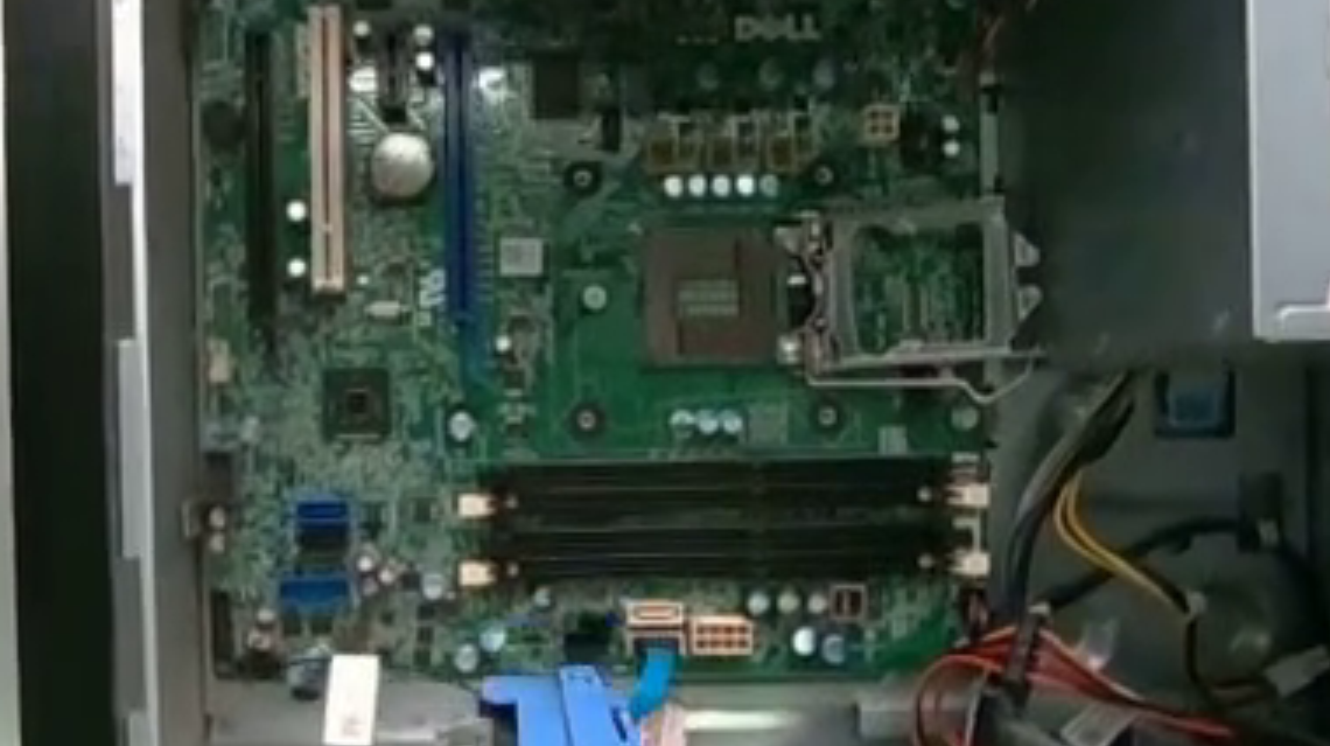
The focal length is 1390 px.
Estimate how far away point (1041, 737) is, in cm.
38.9
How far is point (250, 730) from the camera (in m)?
0.441
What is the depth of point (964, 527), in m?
0.415
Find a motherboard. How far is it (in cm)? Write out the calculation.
Position in the image: (614, 299)
Edges: (205, 292), (1017, 285)
Apparent size = sqrt((1017 - 205)^2 + (292 - 285)^2) = 812 px
Physical size: about 24.6 cm
Depth = focal length * physical size / apparent size = 1390 * 24.6 / 812 = 42.1 cm
